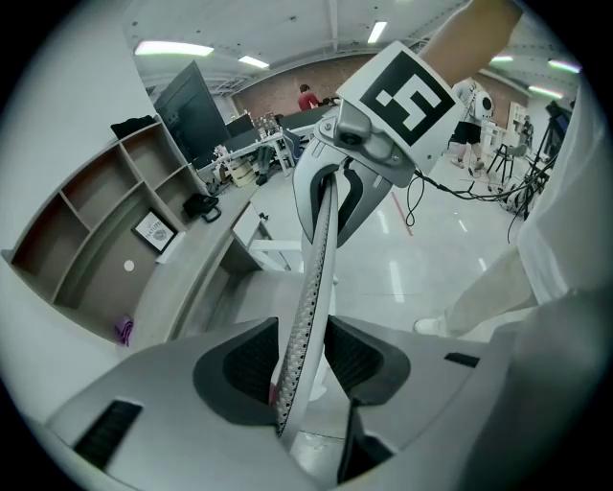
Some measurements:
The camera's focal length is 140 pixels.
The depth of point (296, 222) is one hundred sixty-two centimetres.
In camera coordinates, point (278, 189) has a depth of two hundred thirty-four centimetres.
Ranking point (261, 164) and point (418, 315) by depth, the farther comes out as point (261, 164).
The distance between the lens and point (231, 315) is seventy-five centimetres.
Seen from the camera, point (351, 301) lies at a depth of ninety-two centimetres.
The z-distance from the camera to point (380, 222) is one hundred twenty-eight centimetres.
